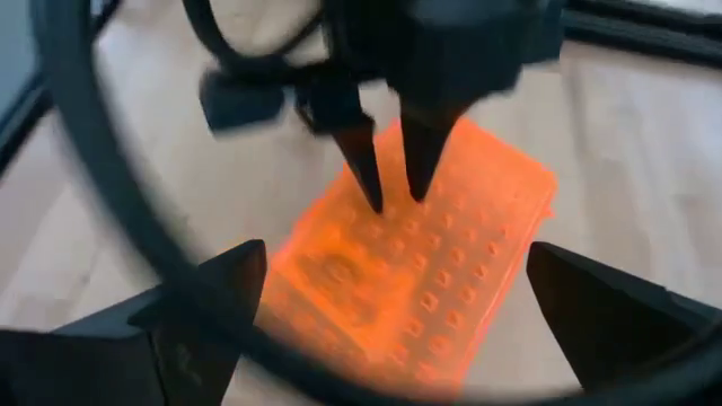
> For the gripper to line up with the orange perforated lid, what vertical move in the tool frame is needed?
That's 8.0 cm down, gripper frame.
